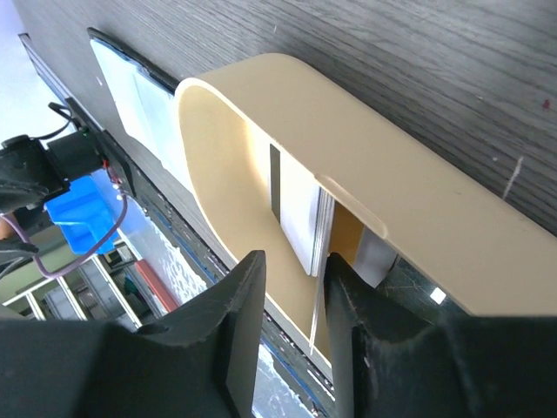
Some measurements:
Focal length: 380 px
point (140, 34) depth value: 26.3 centimetres
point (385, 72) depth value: 11.9 centimetres
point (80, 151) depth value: 55.3 centimetres
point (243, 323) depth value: 8.8 centimetres
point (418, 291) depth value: 14.8 centimetres
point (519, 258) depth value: 8.7 centimetres
